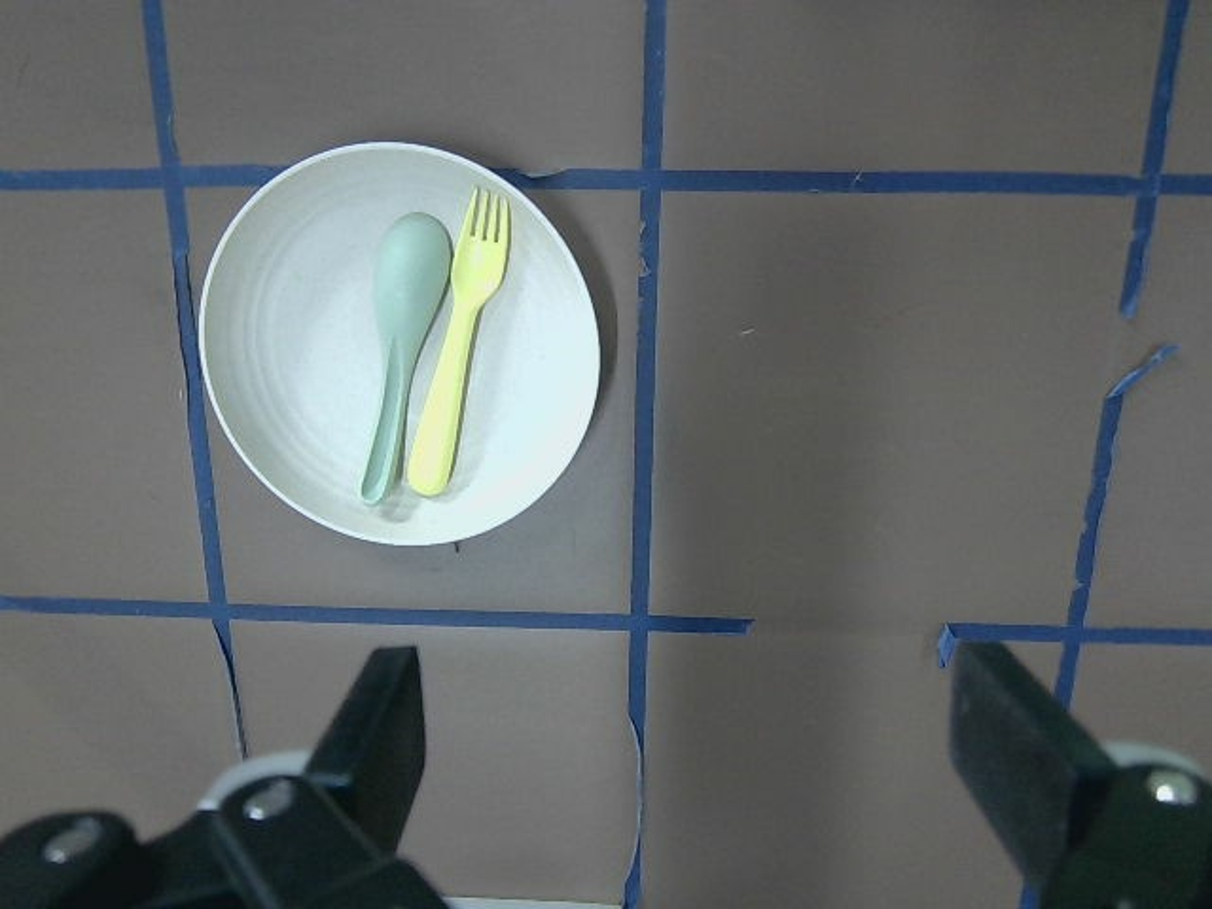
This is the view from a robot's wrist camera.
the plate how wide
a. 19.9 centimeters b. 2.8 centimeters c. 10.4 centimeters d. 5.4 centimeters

a. 19.9 centimeters

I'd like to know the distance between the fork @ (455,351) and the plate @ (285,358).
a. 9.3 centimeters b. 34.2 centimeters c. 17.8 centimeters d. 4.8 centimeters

a. 9.3 centimeters

